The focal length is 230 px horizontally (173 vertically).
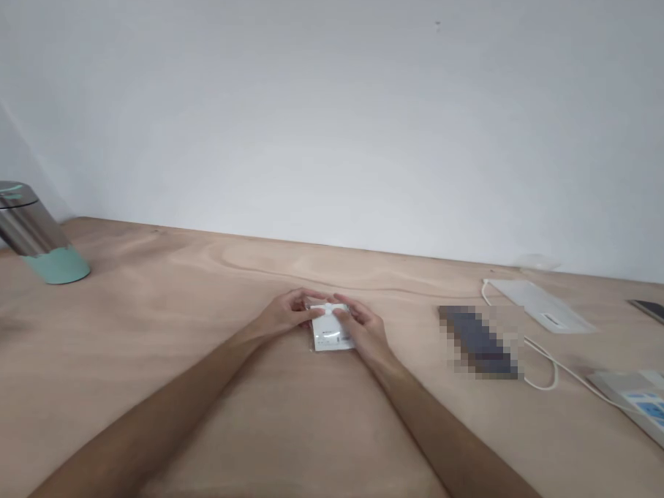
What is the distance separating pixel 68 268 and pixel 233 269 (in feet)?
0.905

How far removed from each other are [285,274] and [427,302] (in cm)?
33.1

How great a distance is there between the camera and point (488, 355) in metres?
0.485

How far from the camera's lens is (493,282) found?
69.4 centimetres

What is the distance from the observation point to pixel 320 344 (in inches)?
14.71

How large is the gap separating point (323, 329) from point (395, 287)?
25.2 cm

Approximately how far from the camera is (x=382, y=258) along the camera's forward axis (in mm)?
683

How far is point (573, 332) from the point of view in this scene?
1.887ft

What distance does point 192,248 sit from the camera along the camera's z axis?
533mm

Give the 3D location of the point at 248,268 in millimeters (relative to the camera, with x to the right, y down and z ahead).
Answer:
(-191, 59, 505)

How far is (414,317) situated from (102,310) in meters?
0.569

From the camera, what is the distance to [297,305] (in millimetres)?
410

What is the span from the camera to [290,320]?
0.351 meters

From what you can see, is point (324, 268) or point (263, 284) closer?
point (263, 284)

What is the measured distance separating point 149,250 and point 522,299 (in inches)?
37.11

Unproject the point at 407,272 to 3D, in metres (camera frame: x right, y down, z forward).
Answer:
(0.198, 0.083, 0.643)

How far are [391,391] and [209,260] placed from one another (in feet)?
1.502

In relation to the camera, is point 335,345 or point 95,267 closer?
point 335,345

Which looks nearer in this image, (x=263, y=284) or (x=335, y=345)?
(x=335, y=345)

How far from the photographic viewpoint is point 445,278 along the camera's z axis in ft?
2.177

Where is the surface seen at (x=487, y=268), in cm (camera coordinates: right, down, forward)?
(47.8, 7.9, 78.1)
